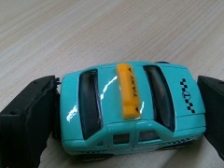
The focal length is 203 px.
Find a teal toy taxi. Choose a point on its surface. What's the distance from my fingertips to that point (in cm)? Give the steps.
Where the fingertips would meet: at (126, 91), depth ≈ 11.2 cm
Teal toy taxi: at (132, 107), depth ≈ 6.5 cm
Ahead = object depth - fingertip depth = 6.5 - 11.2 = -4.7 cm
Right of the fingertips ≈ -0.2 cm
Down from the fingertips ≈ 0.3 cm
Distance = √(ahead² + right² + down²) = √((-4.7)² + (-0.2)² + 0.3²) = 4.7 cm
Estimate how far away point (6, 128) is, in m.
0.060
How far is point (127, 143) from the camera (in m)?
0.070
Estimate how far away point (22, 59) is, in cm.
11.9
